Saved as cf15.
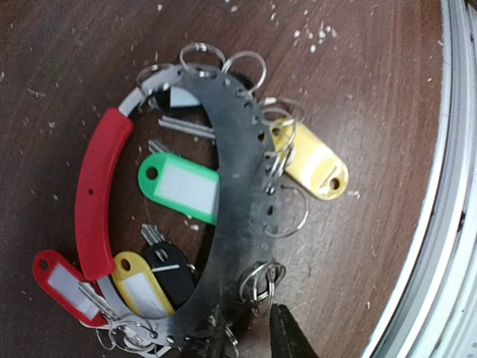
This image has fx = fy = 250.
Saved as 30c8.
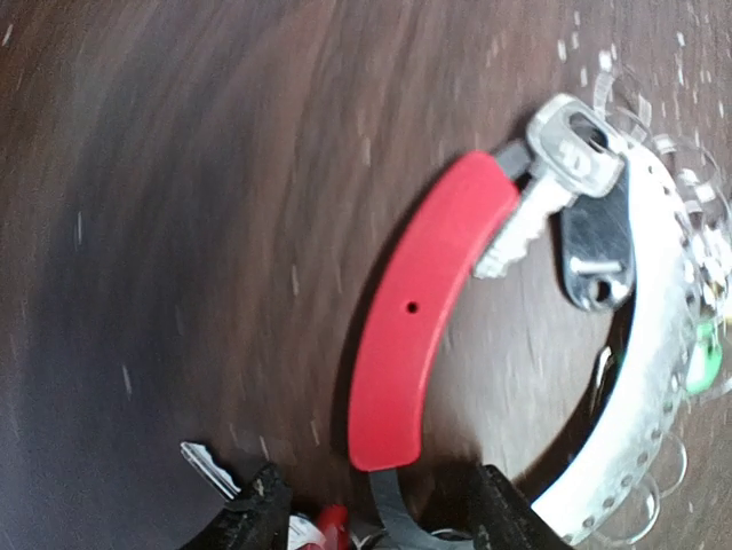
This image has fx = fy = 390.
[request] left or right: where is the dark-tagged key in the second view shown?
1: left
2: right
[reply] 2
